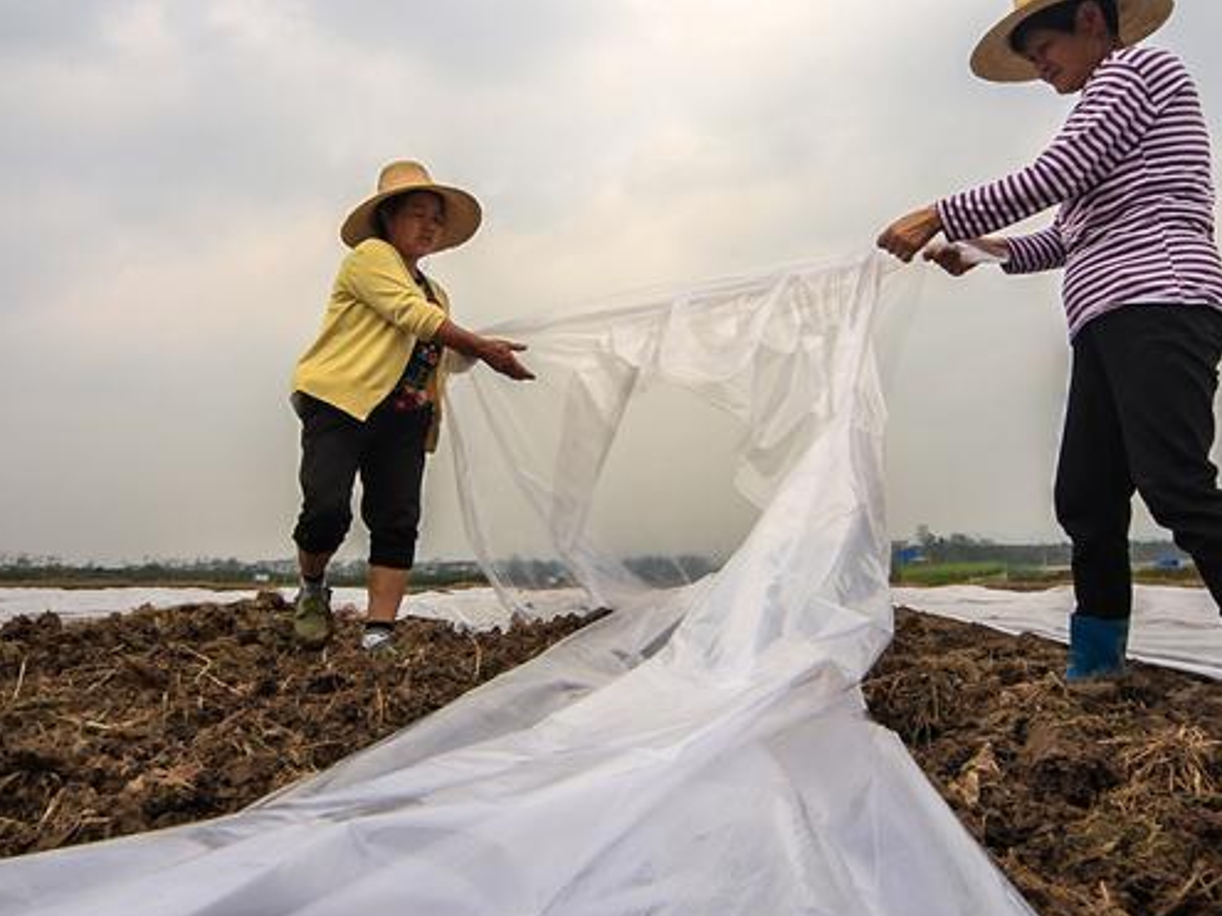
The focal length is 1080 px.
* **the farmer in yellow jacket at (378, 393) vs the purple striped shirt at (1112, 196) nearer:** the purple striped shirt
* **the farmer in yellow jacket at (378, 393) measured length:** 143 centimetres
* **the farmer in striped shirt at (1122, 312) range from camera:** 229 centimetres
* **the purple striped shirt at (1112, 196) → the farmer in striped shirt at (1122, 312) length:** 27 centimetres
